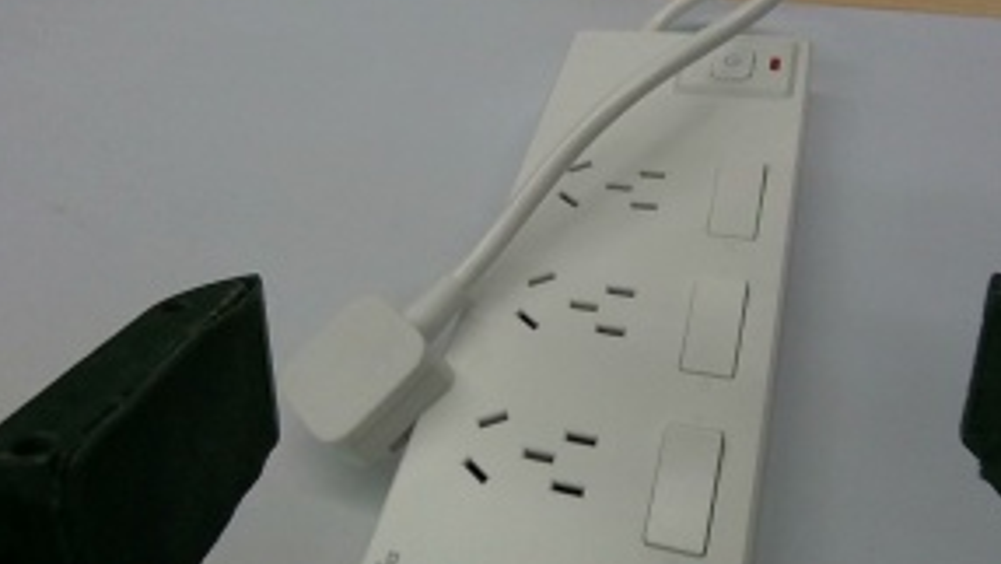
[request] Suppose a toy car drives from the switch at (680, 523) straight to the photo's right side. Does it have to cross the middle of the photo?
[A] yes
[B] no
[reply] [B] no
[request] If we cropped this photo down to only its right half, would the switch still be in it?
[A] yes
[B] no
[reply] [A] yes
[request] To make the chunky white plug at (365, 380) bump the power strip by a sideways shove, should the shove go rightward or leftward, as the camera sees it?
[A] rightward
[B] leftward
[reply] [A] rightward
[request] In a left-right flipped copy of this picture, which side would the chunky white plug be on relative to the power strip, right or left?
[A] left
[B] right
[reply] [B] right
